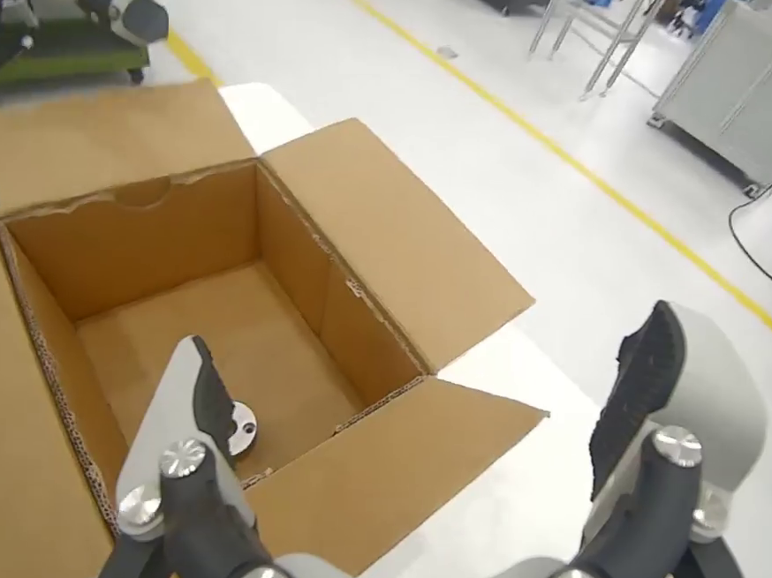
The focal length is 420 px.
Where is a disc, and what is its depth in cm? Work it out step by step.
Pixel: (244, 425)
Endpoints: (241, 454), (246, 405)
Span in the image = sqrt((246 - 241)**2 + (454 - 405)**2) = 49 px
Real span ~ 4.7 cm
Depth = focal length * real span / span in the image = 420 * 4.7 / 49 = 40.3 cm
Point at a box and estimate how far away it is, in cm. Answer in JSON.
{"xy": [153, 251], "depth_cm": 44.2}
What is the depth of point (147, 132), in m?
0.405
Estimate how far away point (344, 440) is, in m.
0.291
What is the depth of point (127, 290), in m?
0.457
